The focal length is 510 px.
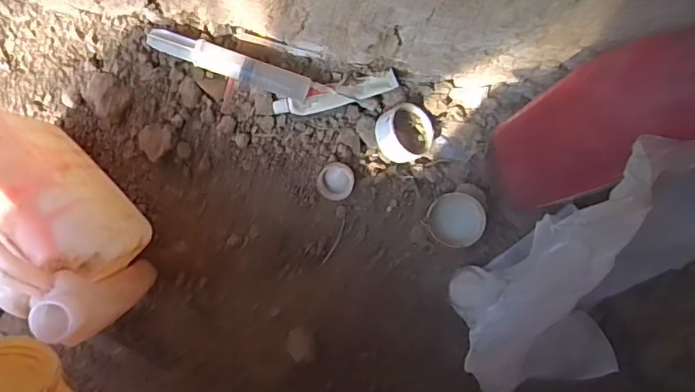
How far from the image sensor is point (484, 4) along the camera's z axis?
1.068 feet

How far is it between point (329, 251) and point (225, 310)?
108 millimetres

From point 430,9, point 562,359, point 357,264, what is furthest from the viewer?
point 357,264

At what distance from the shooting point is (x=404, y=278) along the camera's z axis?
1.509 feet

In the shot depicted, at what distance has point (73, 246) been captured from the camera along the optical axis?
0.302 metres

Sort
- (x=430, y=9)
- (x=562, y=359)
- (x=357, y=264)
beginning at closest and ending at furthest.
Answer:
1. (x=430, y=9)
2. (x=562, y=359)
3. (x=357, y=264)

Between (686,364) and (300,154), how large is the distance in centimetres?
37.8

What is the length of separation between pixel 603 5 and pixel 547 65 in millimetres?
92

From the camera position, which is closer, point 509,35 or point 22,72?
point 509,35

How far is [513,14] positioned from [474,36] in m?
0.039

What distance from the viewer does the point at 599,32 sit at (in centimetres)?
33.8

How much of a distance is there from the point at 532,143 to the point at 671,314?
0.212 meters

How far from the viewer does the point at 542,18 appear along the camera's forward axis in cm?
33.1

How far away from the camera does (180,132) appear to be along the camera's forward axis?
1.427 feet

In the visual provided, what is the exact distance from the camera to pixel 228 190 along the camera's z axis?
1.472ft

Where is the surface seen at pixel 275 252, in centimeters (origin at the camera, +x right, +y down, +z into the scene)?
(-6.6, 5.1, 45.9)

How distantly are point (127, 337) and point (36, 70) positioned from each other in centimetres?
25.2

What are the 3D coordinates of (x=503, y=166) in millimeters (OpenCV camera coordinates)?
(126, -24, 428)

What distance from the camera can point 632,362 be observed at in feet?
1.566

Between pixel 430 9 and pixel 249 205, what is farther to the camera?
pixel 249 205

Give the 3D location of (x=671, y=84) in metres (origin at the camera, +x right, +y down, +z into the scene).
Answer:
(0.167, -0.058, 0.279)

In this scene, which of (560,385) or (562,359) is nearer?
(562,359)

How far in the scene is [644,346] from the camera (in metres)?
0.476
